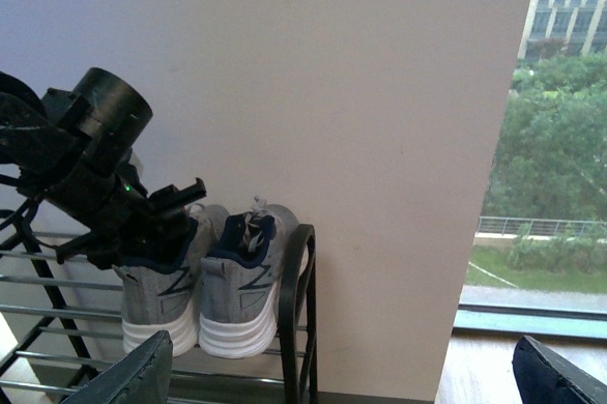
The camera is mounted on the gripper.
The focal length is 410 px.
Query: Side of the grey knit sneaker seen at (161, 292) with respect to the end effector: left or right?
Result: Left
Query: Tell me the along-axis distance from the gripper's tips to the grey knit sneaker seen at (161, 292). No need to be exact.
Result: 10 inches
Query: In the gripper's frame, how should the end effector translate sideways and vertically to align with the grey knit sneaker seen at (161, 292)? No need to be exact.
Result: 6 inches left / 7 inches down
